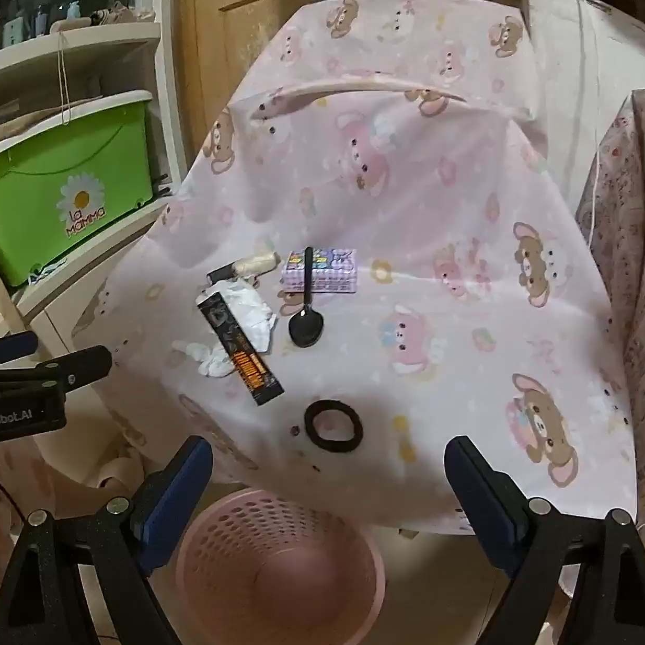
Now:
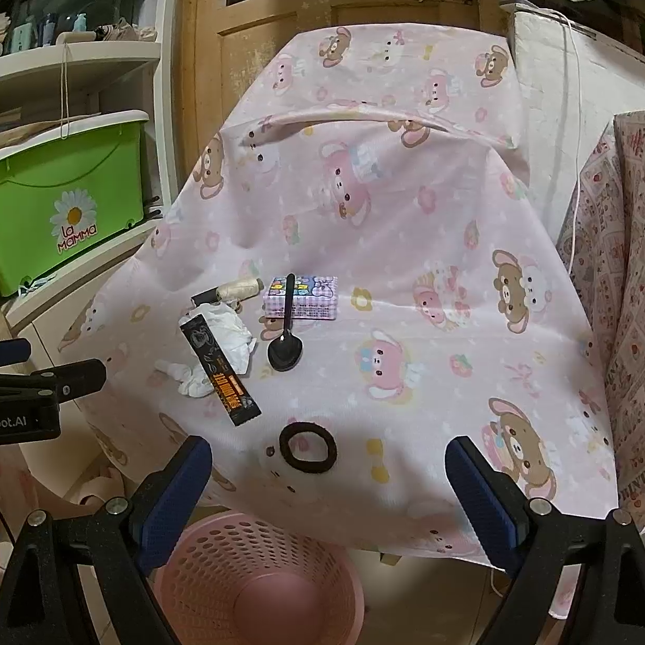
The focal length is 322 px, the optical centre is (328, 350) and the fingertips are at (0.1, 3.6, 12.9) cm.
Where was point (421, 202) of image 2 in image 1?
[441, 173]
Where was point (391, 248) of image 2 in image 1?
[411, 219]
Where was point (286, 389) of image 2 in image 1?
[309, 366]
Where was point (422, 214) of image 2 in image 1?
[442, 186]
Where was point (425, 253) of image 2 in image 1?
[446, 225]
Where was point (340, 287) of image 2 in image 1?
[359, 260]
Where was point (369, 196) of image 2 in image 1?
[388, 167]
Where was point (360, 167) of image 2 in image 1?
[377, 137]
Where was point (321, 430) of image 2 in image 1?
[346, 408]
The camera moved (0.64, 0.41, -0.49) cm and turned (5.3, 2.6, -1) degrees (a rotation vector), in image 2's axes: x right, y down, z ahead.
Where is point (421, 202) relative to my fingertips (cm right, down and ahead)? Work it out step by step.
In image 1: (441, 173)
Lens distortion: too large to triangulate
Depth by eye ≈ 28.1 cm
Right of the camera ≈ 9.0 cm
Down from the camera ≈ -14.5 cm
Offset = (right, down, depth) − fingertips = (9.0, -14.5, 28.1) − (0.1, 3.6, 12.9) = (8.9, -18.1, 15.2) cm
If I closed now, would that point be between the fingertips? no
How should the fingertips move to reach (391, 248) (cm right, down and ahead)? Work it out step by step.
In image 1: (411, 219)
Lens distortion: too large to triangulate
Depth by eye ≈ 31.5 cm
Right of the camera ≈ 6.4 cm
Down from the camera ≈ -10.5 cm
Offset = (right, down, depth) − fingertips = (6.4, -10.5, 31.5) − (0.1, 3.6, 12.9) = (6.3, -14.1, 18.6) cm
If I closed now, would that point be between the fingertips? no
